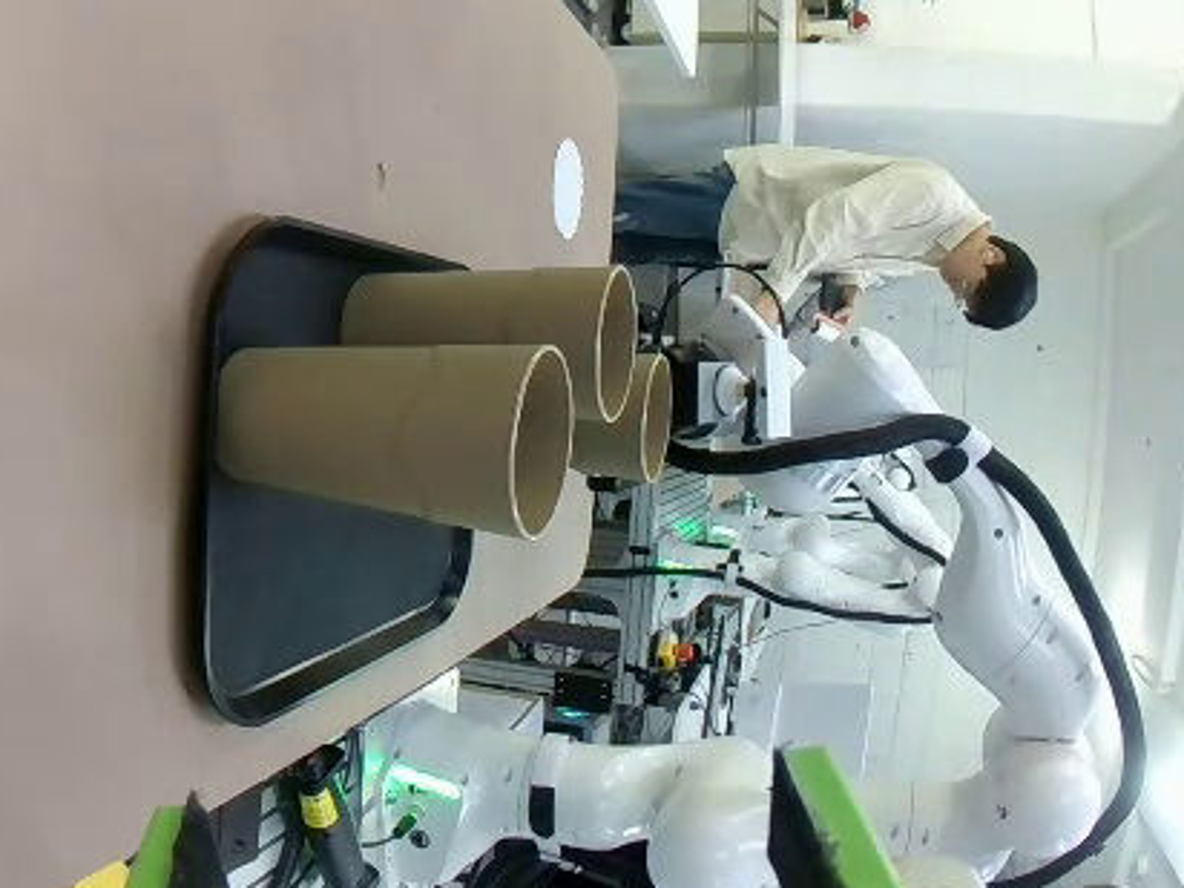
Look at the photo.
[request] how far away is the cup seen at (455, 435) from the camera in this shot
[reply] 42.6 centimeters
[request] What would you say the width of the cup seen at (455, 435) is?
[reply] 7.1 centimeters
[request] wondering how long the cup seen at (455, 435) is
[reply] 16.9 centimeters
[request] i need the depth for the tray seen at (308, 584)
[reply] 58.8 centimeters
